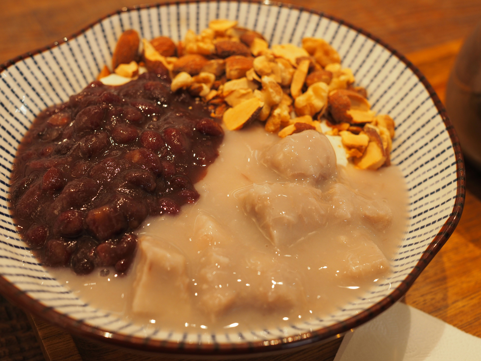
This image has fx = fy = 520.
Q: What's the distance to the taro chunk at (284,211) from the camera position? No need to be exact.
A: 164mm
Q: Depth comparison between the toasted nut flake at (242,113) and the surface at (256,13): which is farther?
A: the surface at (256,13)
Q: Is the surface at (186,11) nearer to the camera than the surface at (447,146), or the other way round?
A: the surface at (447,146)
